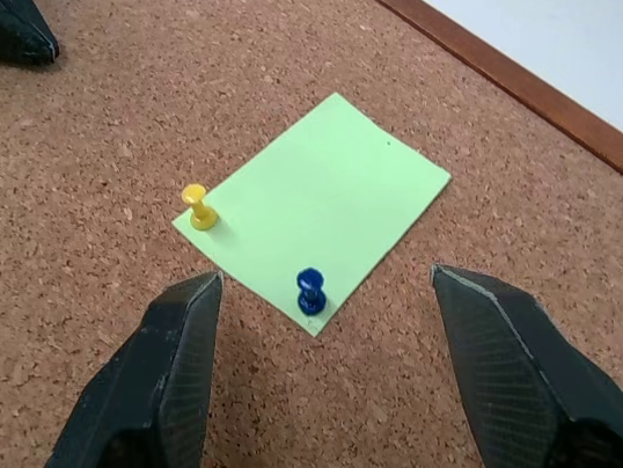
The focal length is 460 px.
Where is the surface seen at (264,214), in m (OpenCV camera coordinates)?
(-0.014, -0.005, 0.133)

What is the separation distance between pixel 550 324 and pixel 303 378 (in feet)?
0.178

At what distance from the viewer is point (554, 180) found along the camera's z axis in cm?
15.8

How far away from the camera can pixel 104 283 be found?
114mm

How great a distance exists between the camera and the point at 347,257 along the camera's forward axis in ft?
0.420

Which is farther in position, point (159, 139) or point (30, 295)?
point (159, 139)

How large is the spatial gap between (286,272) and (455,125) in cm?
8.9

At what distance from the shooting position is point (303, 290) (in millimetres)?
109

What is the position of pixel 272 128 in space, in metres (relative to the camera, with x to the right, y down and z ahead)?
(-0.013, -0.036, 0.155)

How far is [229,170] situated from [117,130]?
0.040m

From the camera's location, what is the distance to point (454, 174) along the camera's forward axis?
0.153 metres

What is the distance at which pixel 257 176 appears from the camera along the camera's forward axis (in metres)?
0.141

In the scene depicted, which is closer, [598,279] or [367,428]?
[367,428]

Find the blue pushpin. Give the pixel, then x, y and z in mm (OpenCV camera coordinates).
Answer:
(312, 290), at (0, 13, 108)

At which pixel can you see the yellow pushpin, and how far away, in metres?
(198, 207), 0.121 metres

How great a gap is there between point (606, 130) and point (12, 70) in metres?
0.218

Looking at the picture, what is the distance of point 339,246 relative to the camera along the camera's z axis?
0.130 metres

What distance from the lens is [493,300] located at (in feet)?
0.283

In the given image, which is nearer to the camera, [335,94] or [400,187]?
[400,187]
